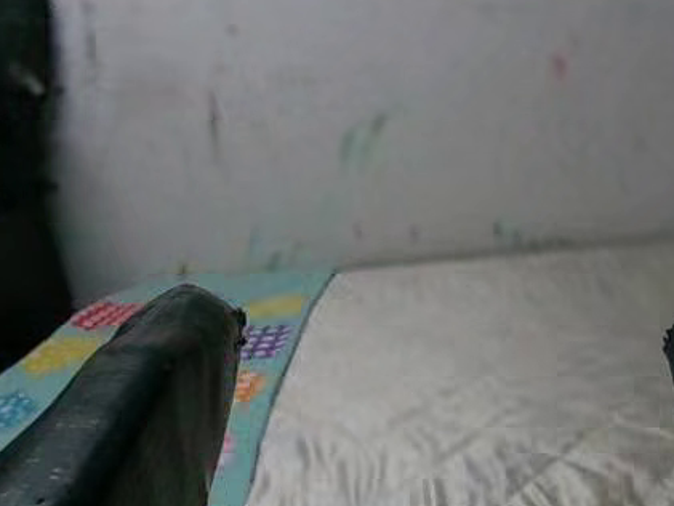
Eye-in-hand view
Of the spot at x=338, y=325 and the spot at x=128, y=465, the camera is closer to the spot at x=128, y=465.
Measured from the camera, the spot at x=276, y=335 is forty-three inches away.
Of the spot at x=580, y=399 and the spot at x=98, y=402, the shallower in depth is the spot at x=98, y=402.
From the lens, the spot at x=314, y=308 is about forty-seven inches away.
